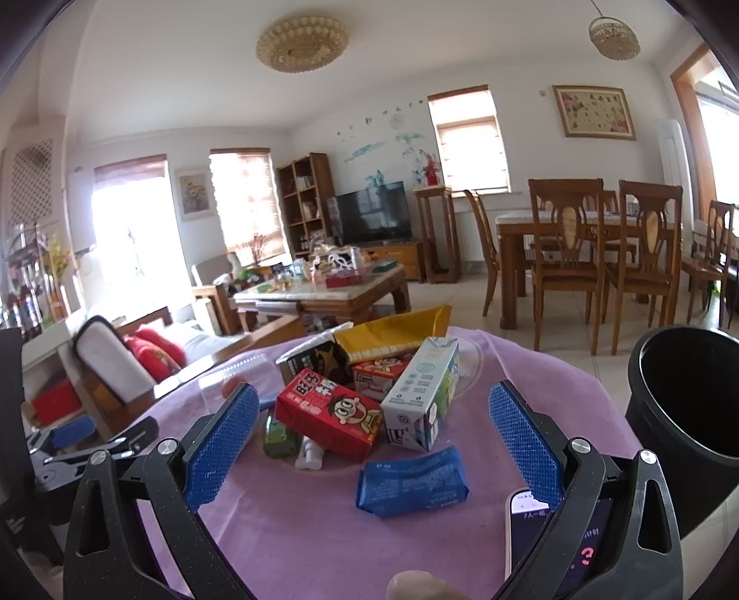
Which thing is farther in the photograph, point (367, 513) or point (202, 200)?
point (202, 200)

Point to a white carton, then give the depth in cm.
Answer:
(422, 392), 21.9 cm

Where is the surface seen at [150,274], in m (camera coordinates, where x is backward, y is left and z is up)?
(-2.682, 2.645, 0.418)

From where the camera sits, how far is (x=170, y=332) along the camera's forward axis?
85.39 inches

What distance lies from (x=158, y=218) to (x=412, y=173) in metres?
3.38

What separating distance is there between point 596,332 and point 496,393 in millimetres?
1779

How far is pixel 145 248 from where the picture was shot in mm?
2608

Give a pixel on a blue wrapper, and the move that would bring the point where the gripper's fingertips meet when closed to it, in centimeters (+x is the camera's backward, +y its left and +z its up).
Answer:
(411, 480), offset (-4.3, -2.7, -8.2)

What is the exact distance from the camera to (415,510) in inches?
6.25

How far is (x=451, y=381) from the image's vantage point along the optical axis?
0.845 ft

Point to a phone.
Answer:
[527,535]

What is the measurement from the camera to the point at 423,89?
115.30 inches

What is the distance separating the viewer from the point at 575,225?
1194 mm

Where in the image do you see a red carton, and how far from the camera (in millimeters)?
(330, 420), 200 millimeters

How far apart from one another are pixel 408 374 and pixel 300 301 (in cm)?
185.5

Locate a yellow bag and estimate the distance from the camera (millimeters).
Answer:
(392, 332), 317 millimeters

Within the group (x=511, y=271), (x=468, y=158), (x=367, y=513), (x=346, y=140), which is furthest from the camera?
(x=346, y=140)

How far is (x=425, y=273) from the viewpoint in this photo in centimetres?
341.5

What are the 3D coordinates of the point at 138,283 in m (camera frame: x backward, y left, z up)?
(-2.543, 2.728, 0.300)

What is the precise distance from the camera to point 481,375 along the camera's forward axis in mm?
294

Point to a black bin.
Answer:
(688,415)

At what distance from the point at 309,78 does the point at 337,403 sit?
390.8 cm

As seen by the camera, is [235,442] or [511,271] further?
[511,271]
